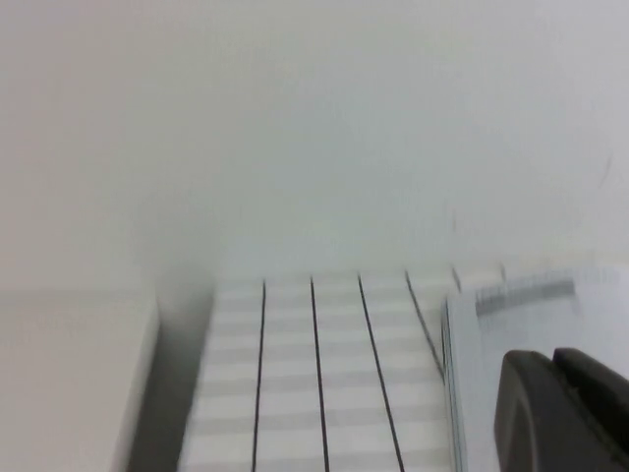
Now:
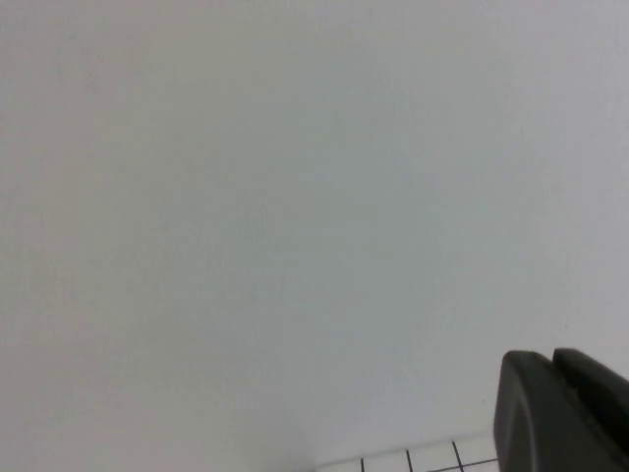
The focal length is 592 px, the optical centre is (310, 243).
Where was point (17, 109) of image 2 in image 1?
out of view
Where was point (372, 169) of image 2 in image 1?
out of view
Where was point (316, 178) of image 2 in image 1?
out of view
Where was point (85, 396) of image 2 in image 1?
out of view
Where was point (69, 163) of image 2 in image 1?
out of view
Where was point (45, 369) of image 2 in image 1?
out of view
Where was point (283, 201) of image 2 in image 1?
out of view
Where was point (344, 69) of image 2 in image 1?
out of view
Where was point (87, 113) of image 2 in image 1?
out of view
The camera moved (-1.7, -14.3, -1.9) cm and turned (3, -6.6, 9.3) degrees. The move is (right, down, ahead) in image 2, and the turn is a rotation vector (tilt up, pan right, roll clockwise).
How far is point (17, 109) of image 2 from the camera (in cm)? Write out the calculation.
Same point in image 1: out of view, so can't triangulate
Estimated depth ≈ 41.2 cm
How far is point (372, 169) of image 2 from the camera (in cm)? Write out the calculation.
Same point in image 1: out of view, so can't triangulate
Estimated depth ≈ 45.1 cm
